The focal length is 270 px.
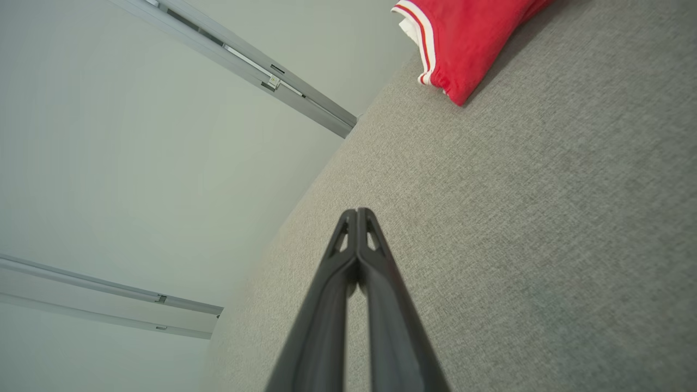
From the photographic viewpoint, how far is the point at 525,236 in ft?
0.461

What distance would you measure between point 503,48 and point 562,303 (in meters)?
0.179

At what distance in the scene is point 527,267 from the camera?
5.30 inches

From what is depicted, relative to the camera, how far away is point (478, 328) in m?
0.143

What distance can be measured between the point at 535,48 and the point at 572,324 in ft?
0.557

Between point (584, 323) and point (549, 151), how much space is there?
8.7 cm

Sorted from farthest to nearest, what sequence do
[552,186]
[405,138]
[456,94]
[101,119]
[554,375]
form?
1. [101,119]
2. [405,138]
3. [456,94]
4. [552,186]
5. [554,375]

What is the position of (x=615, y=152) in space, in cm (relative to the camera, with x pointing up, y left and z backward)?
(2.0, -12.7, -12.2)

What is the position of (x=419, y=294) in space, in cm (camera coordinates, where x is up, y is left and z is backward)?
(-6.7, -4.7, -17.6)

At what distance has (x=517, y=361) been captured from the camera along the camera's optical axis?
0.411 ft

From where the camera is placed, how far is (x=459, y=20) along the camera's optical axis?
0.199 m

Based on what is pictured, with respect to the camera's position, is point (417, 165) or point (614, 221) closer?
point (614, 221)

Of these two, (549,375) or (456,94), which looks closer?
(549,375)

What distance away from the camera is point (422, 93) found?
25.7 cm

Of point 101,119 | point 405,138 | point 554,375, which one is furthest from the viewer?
point 101,119

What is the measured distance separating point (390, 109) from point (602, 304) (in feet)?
0.797

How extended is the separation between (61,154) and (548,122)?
0.740 meters

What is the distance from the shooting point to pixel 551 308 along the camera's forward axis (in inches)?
4.80

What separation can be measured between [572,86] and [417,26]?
6.14 inches

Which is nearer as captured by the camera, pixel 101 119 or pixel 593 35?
pixel 593 35

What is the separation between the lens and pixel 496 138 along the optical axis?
17.4 cm

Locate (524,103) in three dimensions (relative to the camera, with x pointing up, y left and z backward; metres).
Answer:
(0.057, -0.112, -0.167)

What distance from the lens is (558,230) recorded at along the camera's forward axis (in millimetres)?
130
